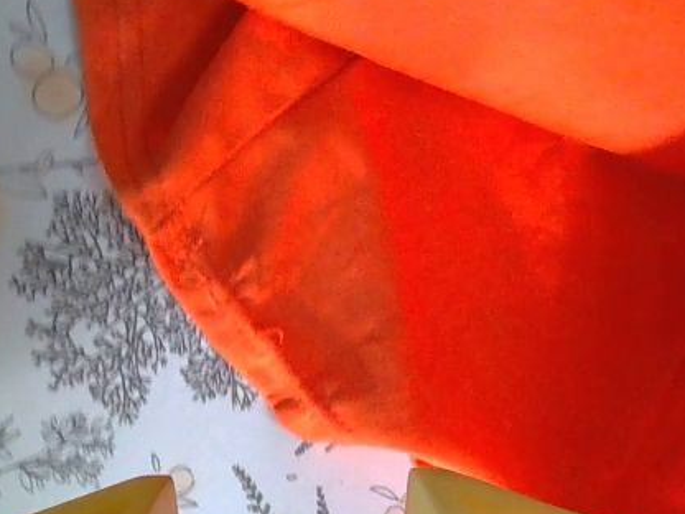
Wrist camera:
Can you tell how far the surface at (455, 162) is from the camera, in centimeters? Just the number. 22.1
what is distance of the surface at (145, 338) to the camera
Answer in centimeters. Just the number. 16.0
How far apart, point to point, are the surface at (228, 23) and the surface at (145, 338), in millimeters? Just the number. 89
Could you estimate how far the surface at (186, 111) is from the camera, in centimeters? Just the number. 16.3
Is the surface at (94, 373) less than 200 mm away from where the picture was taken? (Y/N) Y
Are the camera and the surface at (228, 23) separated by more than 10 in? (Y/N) N
